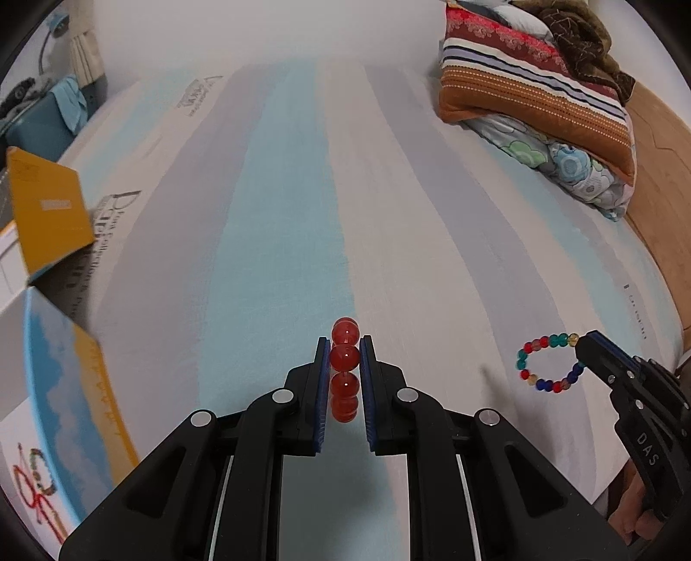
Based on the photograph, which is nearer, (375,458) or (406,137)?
(375,458)

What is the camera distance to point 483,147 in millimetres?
566

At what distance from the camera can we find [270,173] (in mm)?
365

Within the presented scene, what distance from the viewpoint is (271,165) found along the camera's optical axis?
0.378 meters

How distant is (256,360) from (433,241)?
0.816 ft

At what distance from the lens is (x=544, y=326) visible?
0.269m

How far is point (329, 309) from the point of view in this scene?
250 millimetres

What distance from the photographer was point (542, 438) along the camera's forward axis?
18.9cm

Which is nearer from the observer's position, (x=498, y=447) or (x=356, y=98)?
(x=498, y=447)

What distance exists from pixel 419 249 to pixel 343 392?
240mm

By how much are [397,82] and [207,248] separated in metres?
0.828

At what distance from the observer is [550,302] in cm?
29.3

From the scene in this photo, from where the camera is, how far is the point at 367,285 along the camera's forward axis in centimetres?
27.2

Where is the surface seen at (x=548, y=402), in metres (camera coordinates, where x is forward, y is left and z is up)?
(0.213, -0.234, -0.136)

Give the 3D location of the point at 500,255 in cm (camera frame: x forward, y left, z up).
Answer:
(32.8, -22.3, 4.0)

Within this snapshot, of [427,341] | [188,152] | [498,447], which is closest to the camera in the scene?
[498,447]

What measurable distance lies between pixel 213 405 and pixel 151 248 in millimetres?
208
